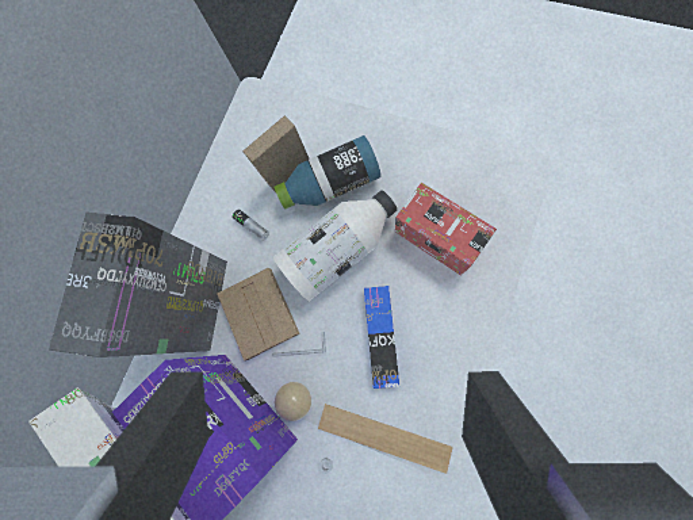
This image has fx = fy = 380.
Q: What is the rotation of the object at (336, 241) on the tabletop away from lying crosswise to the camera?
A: 39 deg
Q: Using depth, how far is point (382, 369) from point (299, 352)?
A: 97 mm
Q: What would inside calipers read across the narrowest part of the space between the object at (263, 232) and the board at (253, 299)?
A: 36 mm
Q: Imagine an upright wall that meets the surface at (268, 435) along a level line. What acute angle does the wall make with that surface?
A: 0 deg
